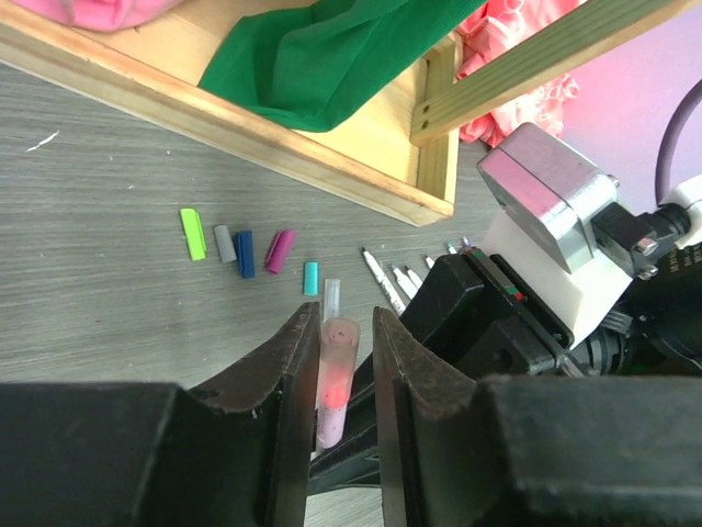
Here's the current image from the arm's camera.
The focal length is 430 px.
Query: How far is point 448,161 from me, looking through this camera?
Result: approximately 467 mm
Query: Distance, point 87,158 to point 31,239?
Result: approximately 70 mm
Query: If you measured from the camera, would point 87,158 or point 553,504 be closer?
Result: point 553,504
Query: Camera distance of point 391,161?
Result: approximately 482 mm
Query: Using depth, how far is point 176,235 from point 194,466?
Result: approximately 327 mm
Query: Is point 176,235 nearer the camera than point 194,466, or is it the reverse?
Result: point 194,466
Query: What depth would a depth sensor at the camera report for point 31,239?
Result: approximately 285 mm
